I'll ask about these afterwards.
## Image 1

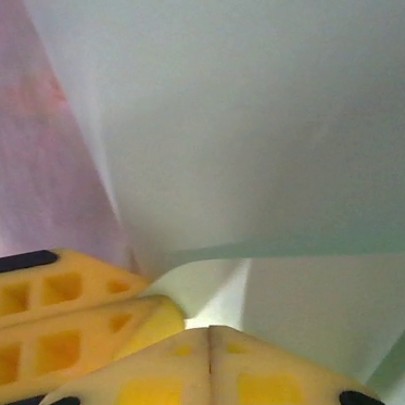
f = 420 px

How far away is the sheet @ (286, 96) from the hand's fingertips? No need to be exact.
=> The gap between the jaw tips and the sheet @ (286, 96) is about 57 millimeters.
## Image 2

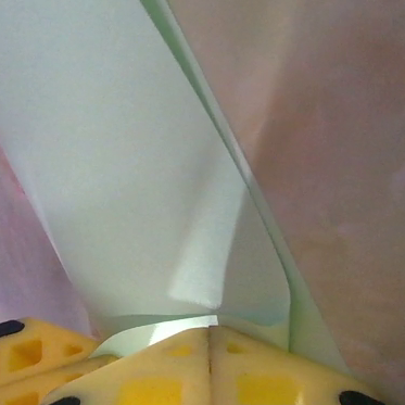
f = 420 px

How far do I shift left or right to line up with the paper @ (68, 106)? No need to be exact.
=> The left/right gap between the gripper fingers and the paper @ (68, 106) measures 35 millimeters to the left.
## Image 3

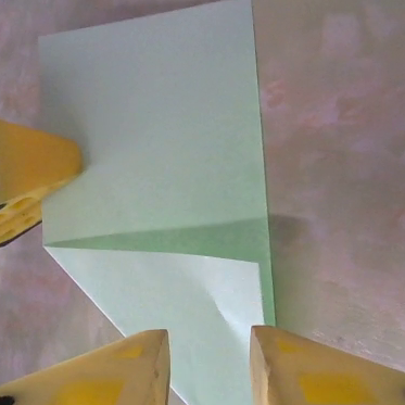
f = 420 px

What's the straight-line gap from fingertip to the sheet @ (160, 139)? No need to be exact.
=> From the fingertips, the distance to the sheet @ (160, 139) comes to 103 millimeters.
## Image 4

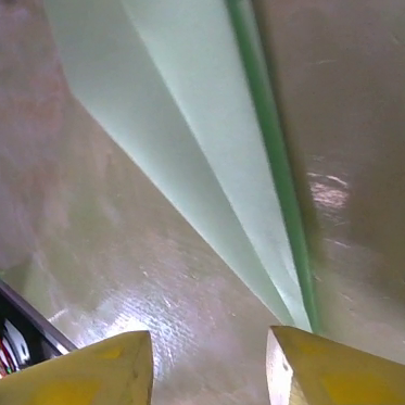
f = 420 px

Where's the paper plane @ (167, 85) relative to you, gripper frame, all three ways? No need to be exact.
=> The move that takes the tool tip to the paper plane @ (167, 85), in its own frame, is 13 millimeters to the left, 44 millimeters up and 65 millimeters forward.
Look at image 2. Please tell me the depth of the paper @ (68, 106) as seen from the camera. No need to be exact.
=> The paper @ (68, 106) is at a depth of 104 millimeters.
